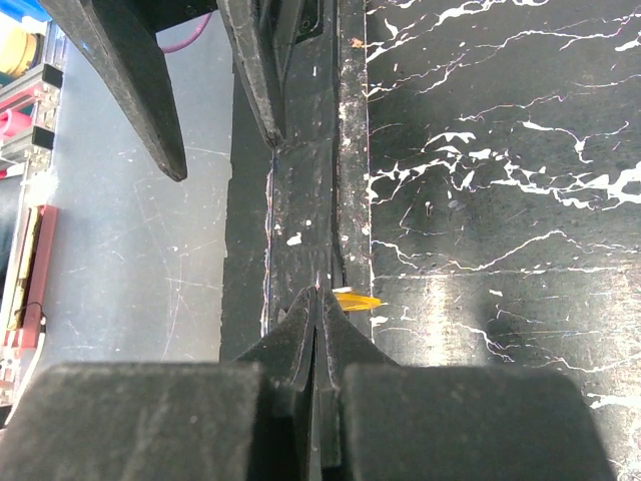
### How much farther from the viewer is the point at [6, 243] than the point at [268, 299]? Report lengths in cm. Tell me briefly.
Around 35.9 centimeters deeper.

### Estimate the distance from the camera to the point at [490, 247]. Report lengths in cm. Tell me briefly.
Around 27.0 centimeters.

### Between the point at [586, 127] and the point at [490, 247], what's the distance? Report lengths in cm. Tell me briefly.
Approximately 9.7 centimeters.

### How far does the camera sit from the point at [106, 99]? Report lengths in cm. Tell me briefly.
55.9 centimeters or so.

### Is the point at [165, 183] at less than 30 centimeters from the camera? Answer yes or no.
No

